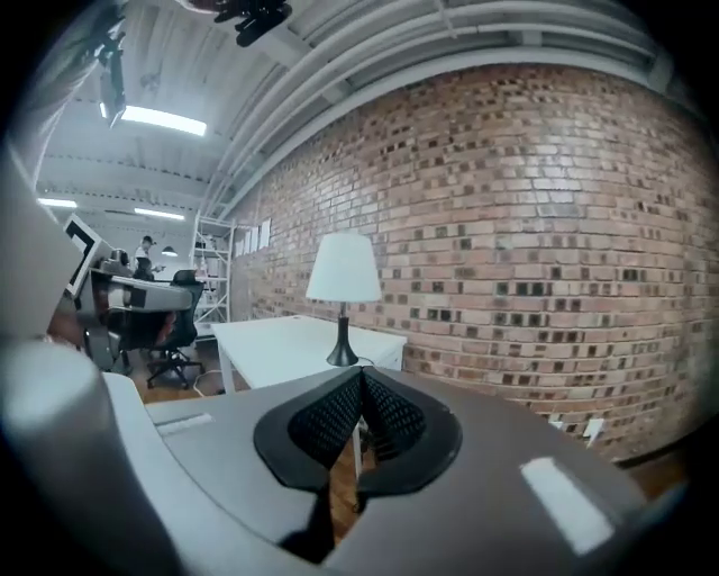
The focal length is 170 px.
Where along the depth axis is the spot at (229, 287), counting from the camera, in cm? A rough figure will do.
227 centimeters.

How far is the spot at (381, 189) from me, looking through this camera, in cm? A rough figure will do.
85 centimeters.

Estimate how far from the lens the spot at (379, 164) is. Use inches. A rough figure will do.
34 inches.

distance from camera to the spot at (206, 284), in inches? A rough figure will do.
80 inches.

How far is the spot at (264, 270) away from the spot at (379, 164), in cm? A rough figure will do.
140 centimeters.

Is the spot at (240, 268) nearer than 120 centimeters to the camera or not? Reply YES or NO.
NO.

